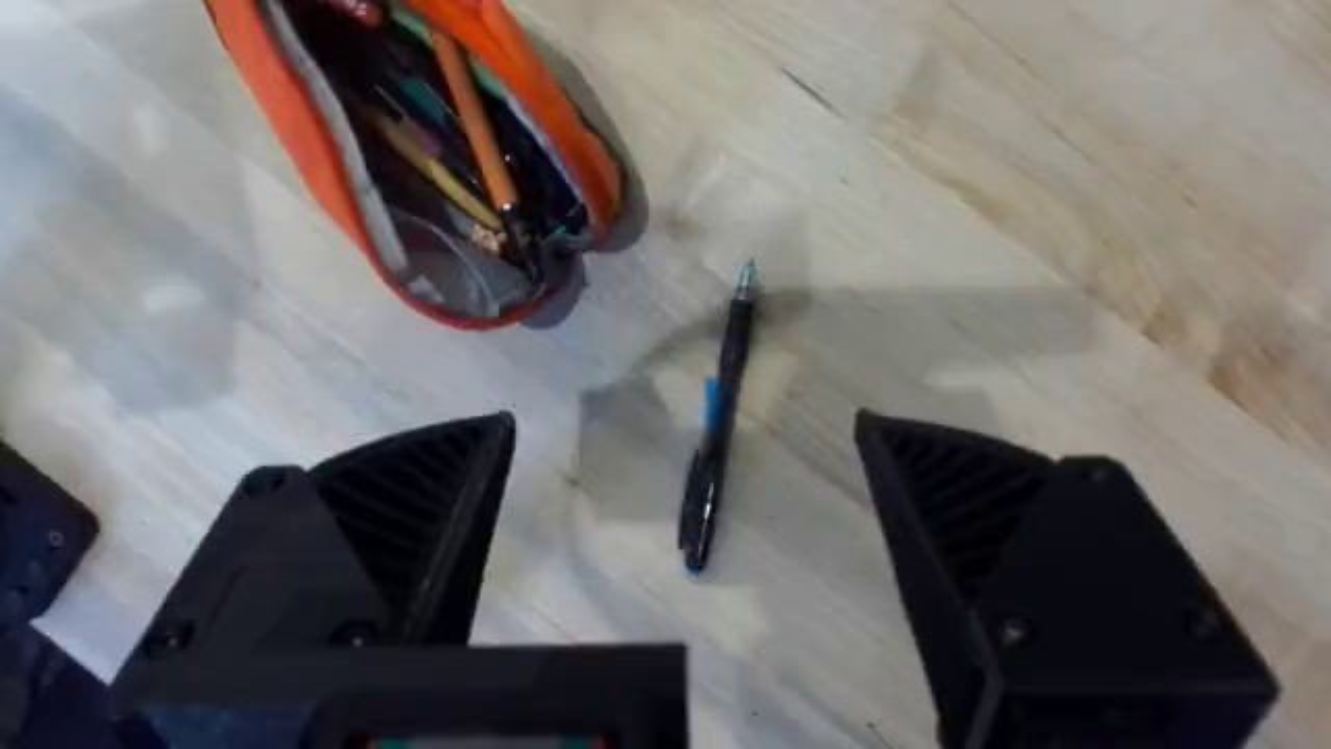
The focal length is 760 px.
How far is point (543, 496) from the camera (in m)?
0.366
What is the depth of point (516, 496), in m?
0.367
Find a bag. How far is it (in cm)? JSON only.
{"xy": [416, 169], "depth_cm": 33.7}
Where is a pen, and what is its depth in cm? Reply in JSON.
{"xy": [714, 425], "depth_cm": 34.7}
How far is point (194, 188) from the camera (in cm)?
37.1
